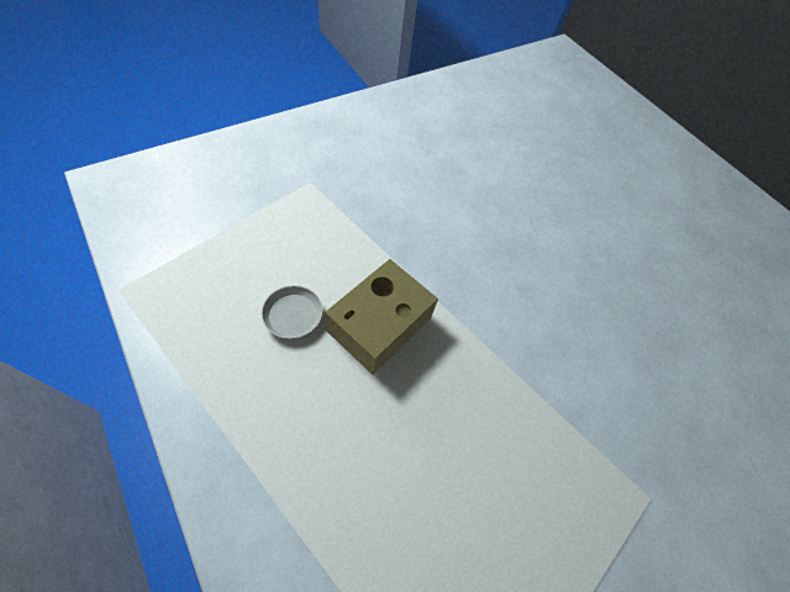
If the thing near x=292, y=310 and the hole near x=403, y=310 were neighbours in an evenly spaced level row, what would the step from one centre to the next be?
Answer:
about 11.5 cm
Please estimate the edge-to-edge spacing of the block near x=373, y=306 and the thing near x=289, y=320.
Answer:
about 0.9 cm
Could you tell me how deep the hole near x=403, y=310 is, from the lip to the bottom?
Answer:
about 0.5 cm
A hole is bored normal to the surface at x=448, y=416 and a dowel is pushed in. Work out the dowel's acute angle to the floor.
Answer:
about 90°
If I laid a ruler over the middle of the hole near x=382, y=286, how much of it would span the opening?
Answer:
about 2.4 cm
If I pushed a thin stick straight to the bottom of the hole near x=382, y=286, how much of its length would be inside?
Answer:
about 1.9 cm
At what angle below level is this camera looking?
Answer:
about 60°
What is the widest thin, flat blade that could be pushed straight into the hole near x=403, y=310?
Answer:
about 1.6 cm
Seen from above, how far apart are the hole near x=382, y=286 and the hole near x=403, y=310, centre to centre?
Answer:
about 3.4 cm
